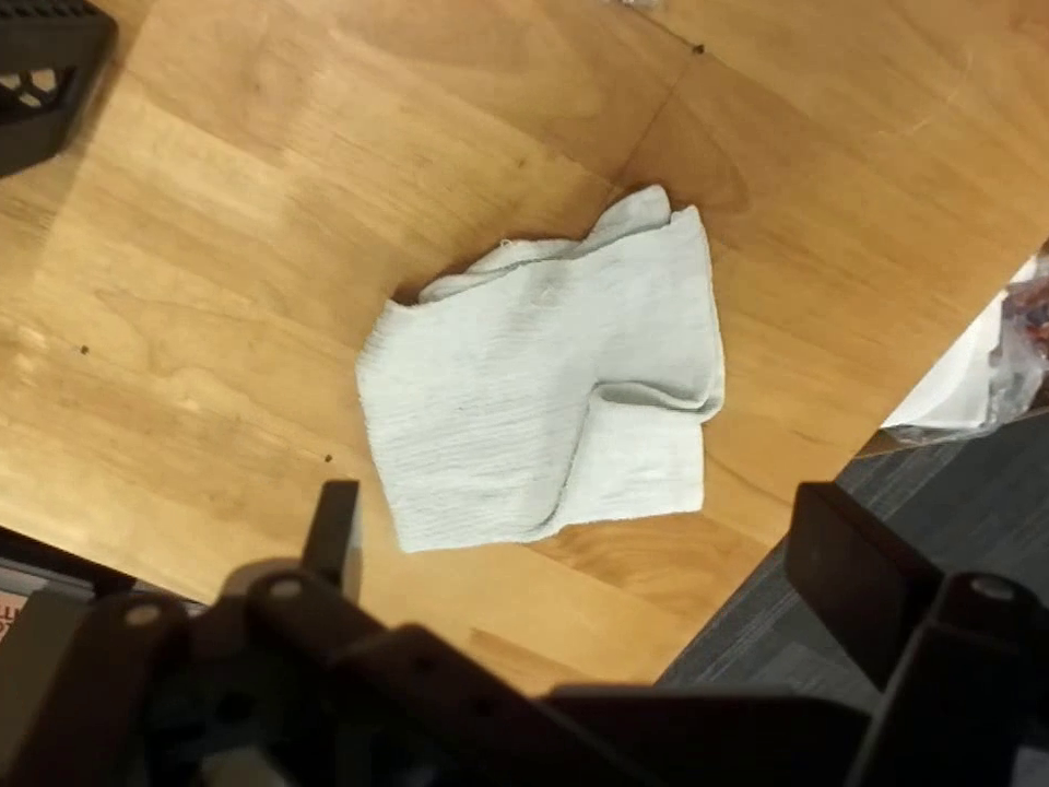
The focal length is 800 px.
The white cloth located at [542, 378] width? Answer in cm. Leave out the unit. 21
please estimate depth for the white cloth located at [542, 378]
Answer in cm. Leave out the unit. 47
